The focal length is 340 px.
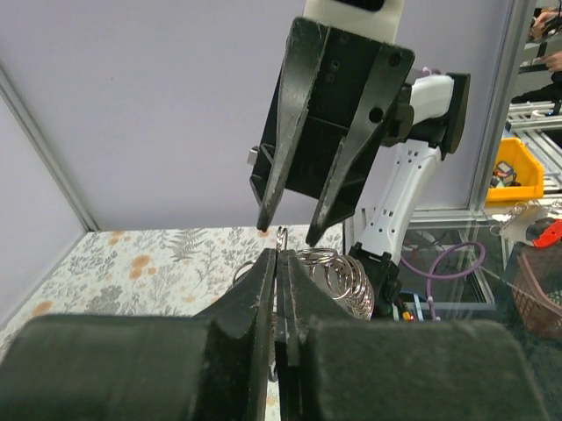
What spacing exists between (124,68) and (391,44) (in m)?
0.684

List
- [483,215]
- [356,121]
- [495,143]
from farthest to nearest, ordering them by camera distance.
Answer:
[483,215], [495,143], [356,121]

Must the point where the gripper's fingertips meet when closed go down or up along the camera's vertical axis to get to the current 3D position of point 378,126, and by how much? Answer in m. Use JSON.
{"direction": "up", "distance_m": 0.067}

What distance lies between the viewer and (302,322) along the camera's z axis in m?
0.073

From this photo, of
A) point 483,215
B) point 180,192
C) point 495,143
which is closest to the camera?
point 495,143

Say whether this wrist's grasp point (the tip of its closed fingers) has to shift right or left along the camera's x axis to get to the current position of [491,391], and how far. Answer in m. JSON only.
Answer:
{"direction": "right", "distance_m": 0.022}

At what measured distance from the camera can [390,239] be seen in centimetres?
50.7

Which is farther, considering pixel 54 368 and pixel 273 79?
pixel 273 79

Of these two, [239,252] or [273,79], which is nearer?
[273,79]

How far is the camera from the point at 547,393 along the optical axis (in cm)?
46.6

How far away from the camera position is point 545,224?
710mm

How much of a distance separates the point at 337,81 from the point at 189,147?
26.27 inches

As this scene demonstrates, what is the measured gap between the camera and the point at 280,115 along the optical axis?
17.8 centimetres

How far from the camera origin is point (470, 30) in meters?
0.593

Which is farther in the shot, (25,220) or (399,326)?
(25,220)

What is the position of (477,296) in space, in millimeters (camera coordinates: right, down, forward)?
(347, 145, 605)

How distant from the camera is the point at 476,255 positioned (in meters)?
0.683

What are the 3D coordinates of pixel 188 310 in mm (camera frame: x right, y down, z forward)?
(-188, 188, 675)

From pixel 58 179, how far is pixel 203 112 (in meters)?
0.458

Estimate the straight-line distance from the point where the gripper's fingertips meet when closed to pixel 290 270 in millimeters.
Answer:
35

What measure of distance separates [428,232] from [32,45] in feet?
3.089

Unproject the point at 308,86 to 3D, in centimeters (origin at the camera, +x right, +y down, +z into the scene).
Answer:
(1.4, -6.9, 18.3)

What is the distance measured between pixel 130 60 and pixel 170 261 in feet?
1.460

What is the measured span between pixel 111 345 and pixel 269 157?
18.2 centimetres

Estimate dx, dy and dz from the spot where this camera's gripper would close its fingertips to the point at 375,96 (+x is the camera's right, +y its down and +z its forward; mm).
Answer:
(53, -82, 34)

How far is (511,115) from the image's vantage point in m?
1.139

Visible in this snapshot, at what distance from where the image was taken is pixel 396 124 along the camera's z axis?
12.15 inches
